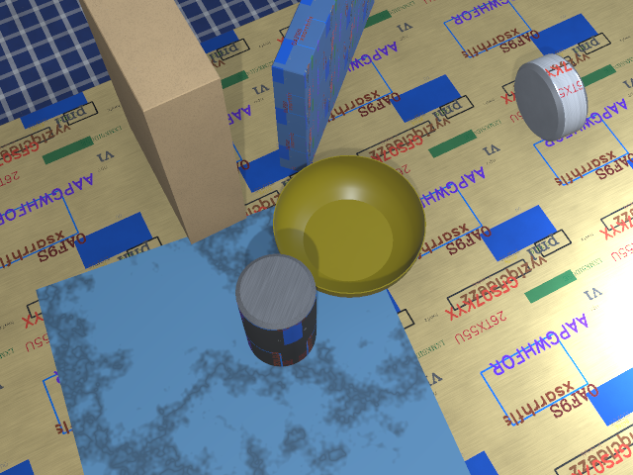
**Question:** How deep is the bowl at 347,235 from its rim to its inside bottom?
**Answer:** roughly 4.1 cm

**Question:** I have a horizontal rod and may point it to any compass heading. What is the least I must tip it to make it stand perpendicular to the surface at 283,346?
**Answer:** roughly 0°

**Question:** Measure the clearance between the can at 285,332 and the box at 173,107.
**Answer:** roughly 9.3 cm

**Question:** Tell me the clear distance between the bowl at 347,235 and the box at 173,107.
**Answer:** roughly 3.3 cm

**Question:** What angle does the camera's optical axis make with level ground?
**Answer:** roughly 66°

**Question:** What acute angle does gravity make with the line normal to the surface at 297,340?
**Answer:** roughly 90°

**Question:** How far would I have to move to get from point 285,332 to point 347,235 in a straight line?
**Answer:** roughly 17.7 cm

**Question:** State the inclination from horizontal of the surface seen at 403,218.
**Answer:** roughly 40°

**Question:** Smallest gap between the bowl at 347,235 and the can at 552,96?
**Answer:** roughly 15.9 cm

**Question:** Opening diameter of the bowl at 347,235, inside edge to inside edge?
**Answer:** roughly 14.4 cm

